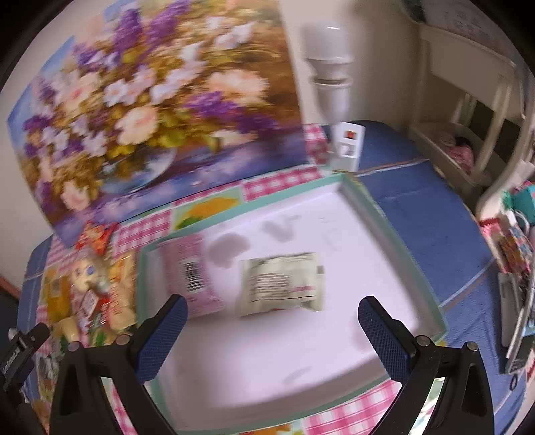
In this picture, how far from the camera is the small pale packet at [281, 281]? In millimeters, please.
195 millimeters
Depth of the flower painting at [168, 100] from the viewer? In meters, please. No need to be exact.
0.21 meters
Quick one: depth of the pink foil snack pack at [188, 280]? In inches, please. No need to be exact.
8 inches
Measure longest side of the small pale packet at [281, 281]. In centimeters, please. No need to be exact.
9 centimeters
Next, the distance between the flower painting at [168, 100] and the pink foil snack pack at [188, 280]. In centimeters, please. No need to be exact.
24 centimeters
